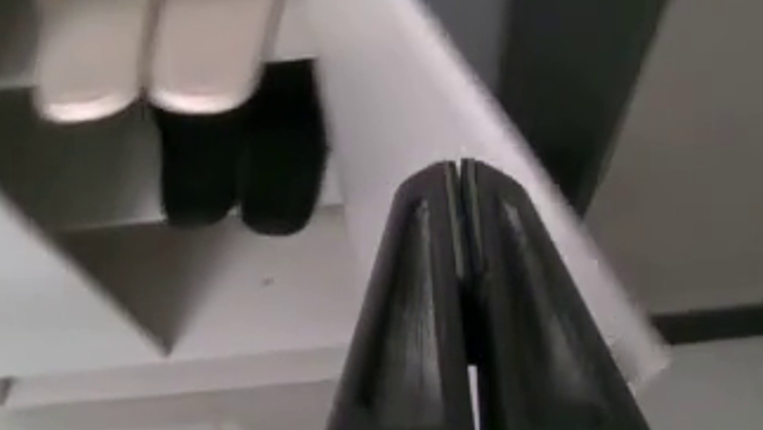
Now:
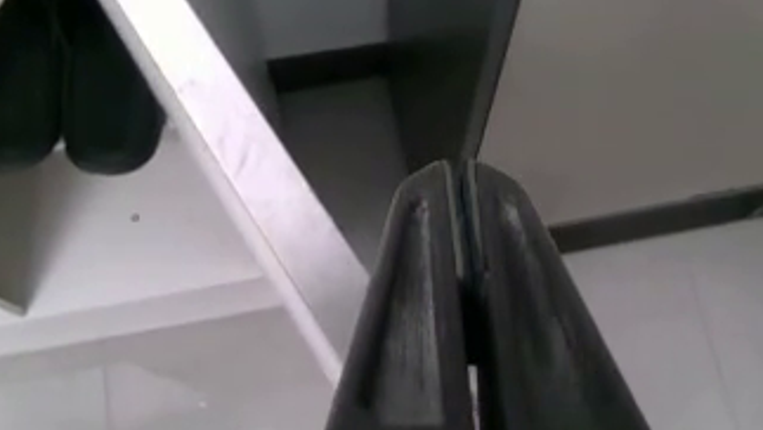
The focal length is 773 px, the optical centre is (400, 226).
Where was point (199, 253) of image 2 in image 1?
[321, 317]
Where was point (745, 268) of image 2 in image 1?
out of view
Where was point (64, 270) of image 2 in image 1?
[206, 322]
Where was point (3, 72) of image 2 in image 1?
[199, 151]
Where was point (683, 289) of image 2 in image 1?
[751, 391]
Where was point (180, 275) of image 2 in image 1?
[304, 334]
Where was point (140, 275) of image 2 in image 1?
[269, 331]
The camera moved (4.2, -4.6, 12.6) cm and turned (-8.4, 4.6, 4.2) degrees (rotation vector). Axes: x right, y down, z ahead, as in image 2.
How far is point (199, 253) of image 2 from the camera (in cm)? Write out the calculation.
In image 1: (321, 317)
Lens distortion: small
Without the rotation = (321, 317) rotated by (8.4, -4.6, -4.2) degrees = (261, 212)
Shift in x = 261 - 199 = 62 px
Pixels from centre = 261 - 400 = -139 px
Depth = (focal length * move right - pixels from centre * move ahead) / shift = (773 * 4.2 - (-139) * 12.6) / 62 = (3246.6 - (-1751.4)) / 62 = 4998 / 62 = 80.6 cm
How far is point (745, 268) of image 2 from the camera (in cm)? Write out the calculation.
In image 1: out of view, so can't triangulate
Estimated depth: about 102.2 cm
